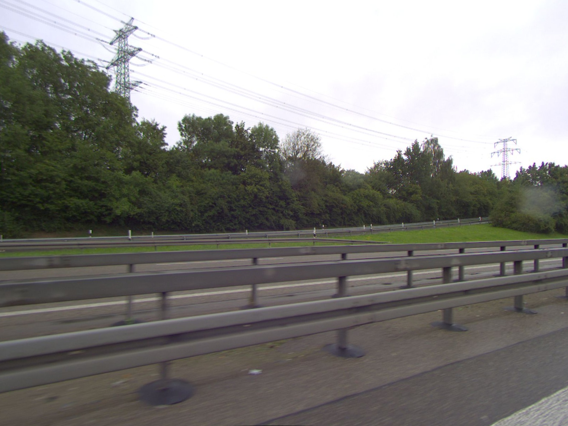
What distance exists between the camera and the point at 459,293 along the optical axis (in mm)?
4714

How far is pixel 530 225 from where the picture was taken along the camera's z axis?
55.6 meters

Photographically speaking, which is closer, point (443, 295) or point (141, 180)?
point (443, 295)

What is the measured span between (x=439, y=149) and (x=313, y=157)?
143 ft

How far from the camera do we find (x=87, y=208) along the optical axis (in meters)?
31.6

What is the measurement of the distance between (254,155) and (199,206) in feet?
36.9

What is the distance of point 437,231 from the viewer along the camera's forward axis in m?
46.7

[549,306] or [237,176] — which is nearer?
[549,306]

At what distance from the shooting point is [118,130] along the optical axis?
36.4 metres

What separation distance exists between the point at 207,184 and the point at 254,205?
6.62 metres

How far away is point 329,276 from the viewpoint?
12.7 feet

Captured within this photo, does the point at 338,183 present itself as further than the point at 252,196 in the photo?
Yes

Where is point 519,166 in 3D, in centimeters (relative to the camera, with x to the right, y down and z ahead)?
(4746, -895, 7164)

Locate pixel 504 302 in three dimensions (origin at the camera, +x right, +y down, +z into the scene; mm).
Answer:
(4050, 1576, 6502)

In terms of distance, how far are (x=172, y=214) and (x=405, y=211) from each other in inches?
1777

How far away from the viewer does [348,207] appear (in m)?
55.1

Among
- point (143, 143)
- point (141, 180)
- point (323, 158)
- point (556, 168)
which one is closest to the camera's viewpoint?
point (141, 180)

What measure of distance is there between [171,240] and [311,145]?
3351cm

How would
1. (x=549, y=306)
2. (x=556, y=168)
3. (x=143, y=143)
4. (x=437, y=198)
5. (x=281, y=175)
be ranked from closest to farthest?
(x=549, y=306) → (x=143, y=143) → (x=281, y=175) → (x=437, y=198) → (x=556, y=168)

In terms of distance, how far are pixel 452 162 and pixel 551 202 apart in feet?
65.5

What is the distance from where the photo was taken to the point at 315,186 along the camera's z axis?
52.0 m

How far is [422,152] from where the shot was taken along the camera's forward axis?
233ft

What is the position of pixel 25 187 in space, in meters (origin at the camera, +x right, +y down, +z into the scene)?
(-9.33, -0.89, 12.39)
